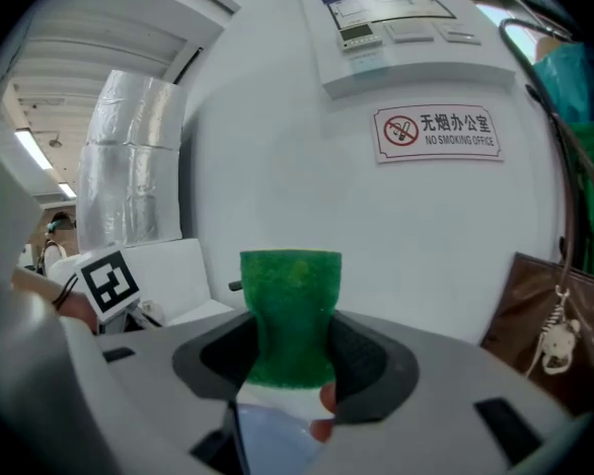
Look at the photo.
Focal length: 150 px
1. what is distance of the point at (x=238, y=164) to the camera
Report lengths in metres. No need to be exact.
approximately 0.42 metres
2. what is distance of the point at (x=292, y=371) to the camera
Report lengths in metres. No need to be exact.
approximately 0.09 metres
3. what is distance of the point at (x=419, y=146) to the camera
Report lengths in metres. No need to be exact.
approximately 0.21 metres
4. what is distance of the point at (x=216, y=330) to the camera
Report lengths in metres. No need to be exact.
approximately 0.07 metres
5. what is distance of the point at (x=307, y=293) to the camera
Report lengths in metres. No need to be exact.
approximately 0.10 metres
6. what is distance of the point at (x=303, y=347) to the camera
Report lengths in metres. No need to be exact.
approximately 0.09 metres
